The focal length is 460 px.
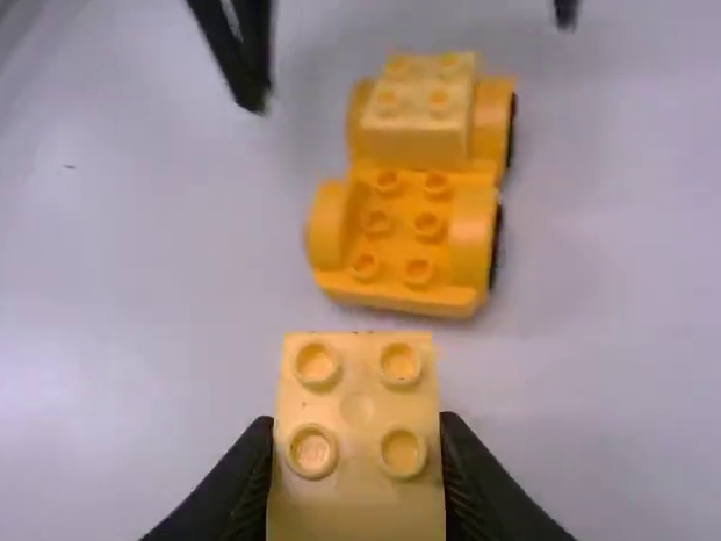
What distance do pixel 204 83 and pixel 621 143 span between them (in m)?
0.193

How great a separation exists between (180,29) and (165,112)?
7.2cm

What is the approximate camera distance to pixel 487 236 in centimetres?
12.3

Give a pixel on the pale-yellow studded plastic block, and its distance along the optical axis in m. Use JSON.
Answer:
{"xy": [358, 493], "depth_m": 0.078}

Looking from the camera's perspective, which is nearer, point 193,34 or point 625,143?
point 625,143

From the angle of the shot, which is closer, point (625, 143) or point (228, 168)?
point (625, 143)

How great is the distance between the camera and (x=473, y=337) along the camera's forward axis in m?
0.138

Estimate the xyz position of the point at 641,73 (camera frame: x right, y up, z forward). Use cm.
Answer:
(10.8, 7.5, 17.4)

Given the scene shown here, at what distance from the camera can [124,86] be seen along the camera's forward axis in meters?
0.247

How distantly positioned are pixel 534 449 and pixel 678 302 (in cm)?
6.0

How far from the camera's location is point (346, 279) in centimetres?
13.8

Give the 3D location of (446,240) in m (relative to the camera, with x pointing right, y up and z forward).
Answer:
(0.025, 0.009, 0.132)

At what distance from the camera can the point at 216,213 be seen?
0.186 metres

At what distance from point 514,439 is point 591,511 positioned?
0.023 meters

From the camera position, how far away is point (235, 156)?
7.88 inches

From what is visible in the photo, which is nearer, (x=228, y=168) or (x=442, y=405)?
(x=442, y=405)

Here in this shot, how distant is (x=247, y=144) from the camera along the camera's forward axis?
20.2 cm

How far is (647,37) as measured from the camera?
7.17 inches
